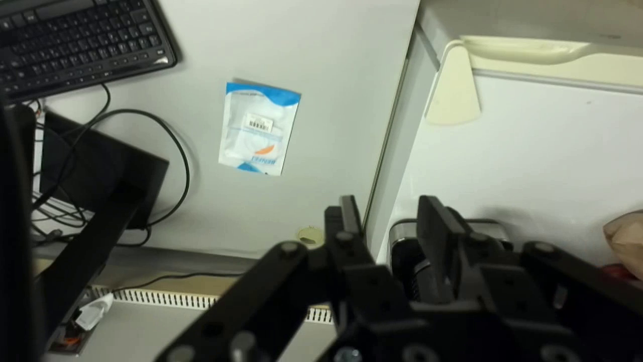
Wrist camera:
Q: Please determine whether pixel x=537, y=336 is closer to the camera than pixel x=79, y=325. (Y/N)
A: Y
Q: From the camera, how far is the blue-and-white packet near x=258, y=132? Answer in inches. Round it. Number only.
A: 30
Q: Determine whether pixel x=215, y=128 or pixel x=516, y=263 is closer to the camera.
A: pixel x=516, y=263
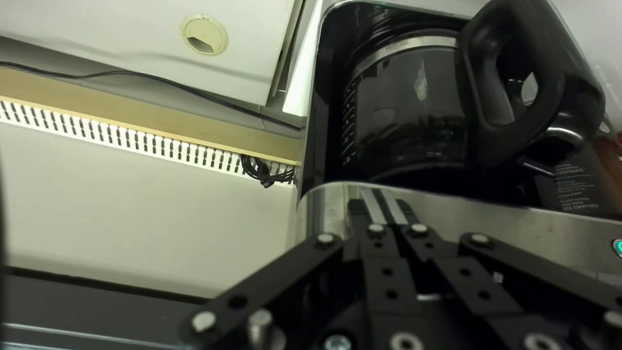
Q: Please determine whether pixel x=428, y=99 is closer to the camera than pixel x=606, y=329. (Y/N)
A: N
Q: From the camera, how far is pixel x=576, y=330? Answer in inches. Round it. Number only.
A: 4
Q: Determine whether pixel x=276, y=103 or pixel x=606, y=74 is closer to the camera.
A: pixel x=606, y=74
